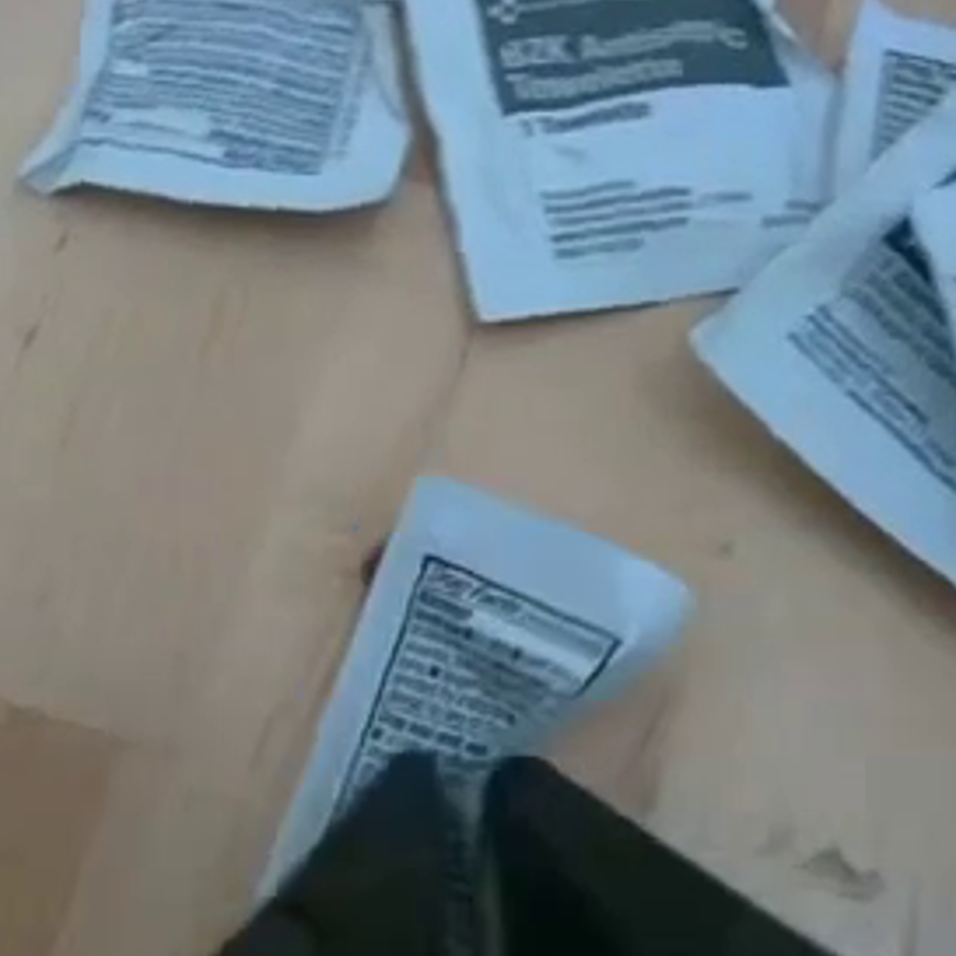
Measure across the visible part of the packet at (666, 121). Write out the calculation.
Physical size ~ 3.7 cm
Opposite edges: (439, 149), (829, 102)
Apparent size = sqrt((829 - 439)**2 + (149 - 102)**2) = 393 px
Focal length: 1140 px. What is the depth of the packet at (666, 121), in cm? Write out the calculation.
Distance = focal length * physical size / apparent size = 1140 * 3.7 / 393 = 10.7 cm
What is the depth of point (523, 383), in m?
0.101
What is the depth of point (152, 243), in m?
0.112
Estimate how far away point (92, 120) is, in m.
0.115
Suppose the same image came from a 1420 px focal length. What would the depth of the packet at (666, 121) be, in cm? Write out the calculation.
Distance = focal length * physical size / apparent size = 1420 * 3.7 / 393 = 13.4 cm
